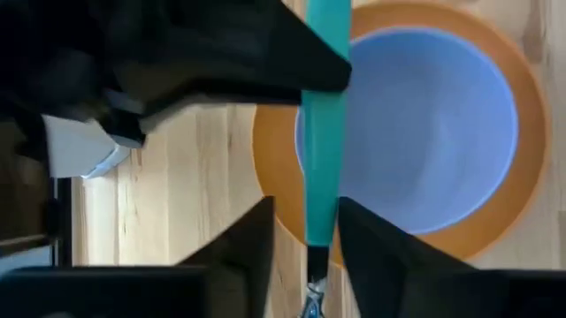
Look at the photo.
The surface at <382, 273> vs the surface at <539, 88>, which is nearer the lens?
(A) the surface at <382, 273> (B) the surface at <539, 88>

(A) the surface at <382, 273>

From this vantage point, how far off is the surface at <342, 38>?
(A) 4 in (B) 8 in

(A) 4 in

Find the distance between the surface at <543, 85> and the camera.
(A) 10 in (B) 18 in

(A) 10 in

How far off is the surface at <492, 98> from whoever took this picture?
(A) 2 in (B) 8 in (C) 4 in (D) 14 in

(B) 8 in

